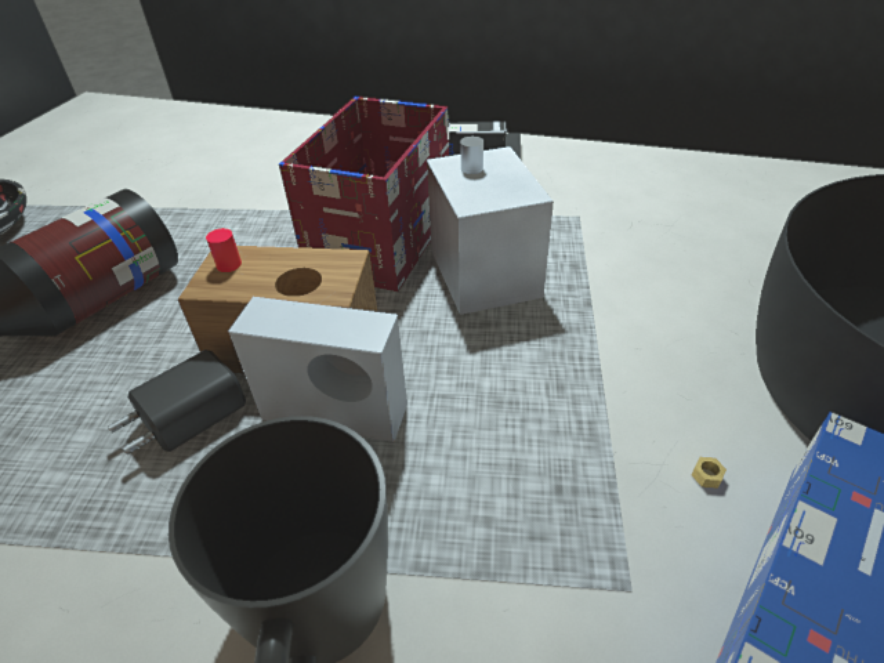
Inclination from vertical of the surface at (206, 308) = 0°
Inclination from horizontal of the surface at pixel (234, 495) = 85°
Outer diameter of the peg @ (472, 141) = 14 mm
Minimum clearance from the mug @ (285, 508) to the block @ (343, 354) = 47 mm
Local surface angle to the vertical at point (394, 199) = 1°
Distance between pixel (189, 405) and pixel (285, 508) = 84 mm
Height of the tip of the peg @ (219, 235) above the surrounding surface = 20 mm
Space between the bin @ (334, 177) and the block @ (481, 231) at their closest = 5 mm
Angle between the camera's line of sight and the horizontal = 43°
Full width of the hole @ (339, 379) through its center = 33 mm
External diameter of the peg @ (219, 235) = 14 mm
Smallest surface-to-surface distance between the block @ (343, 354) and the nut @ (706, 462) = 147 mm
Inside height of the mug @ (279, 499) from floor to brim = 72 mm
